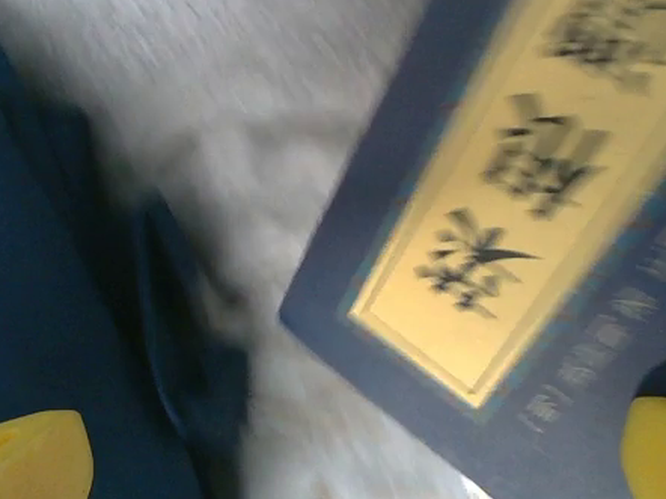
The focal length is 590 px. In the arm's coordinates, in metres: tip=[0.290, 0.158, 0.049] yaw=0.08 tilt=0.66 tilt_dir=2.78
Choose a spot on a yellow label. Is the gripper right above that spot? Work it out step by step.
Yellow label: at (573, 134)
Where the gripper would land: (434, 369)
Gap right in the picture ≈ 0.025 m
Gap up in the picture ≈ 0.046 m
Picture right, in the arm's axes = (cos(yaw), sin(yaw)) = (cos(0.08), sin(0.08)) = (0.997, 0.080)
Picture up, in the arm's axes = (-sin(yaw), cos(yaw)) = (-0.080, 0.997)
Move = gap right × picture right + gap up × picture up = 0.025 × (0.997, 0.080) + 0.046 × (-0.080, 0.997) = (0.021, 0.048) m
Target = tip + move = (0.290, 0.158) + (0.021, 0.048) = (0.311, 0.206) m
Length of the move = √(0.021² + 0.048²) = 0.052 m
Lined up (within 0.02 m)? 0.052 ≥ 0.02, so no
